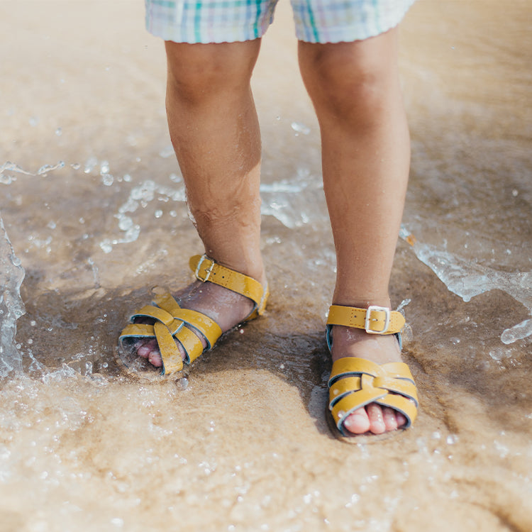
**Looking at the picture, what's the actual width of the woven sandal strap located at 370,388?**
6.1 centimeters

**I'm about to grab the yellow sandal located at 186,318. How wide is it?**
5.4 centimeters

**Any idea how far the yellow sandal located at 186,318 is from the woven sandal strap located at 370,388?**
15.6 centimeters

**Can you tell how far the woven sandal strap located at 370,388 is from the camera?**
56.5 centimeters

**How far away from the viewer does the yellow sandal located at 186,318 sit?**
63.2 centimeters

